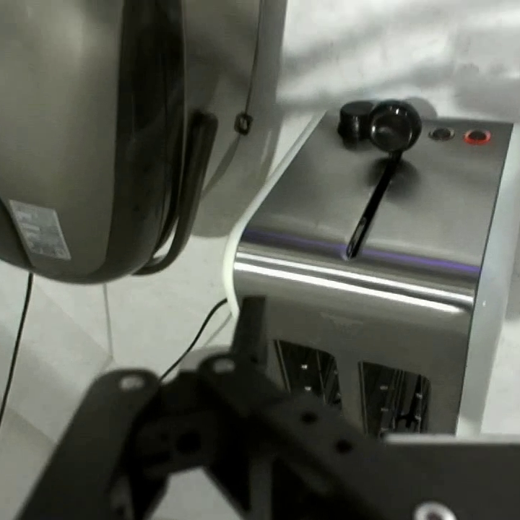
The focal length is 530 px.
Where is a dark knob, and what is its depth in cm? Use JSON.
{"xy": [395, 128], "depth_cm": 31.2}
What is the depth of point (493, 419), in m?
0.609
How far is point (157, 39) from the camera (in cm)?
24.9
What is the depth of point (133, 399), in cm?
10.5
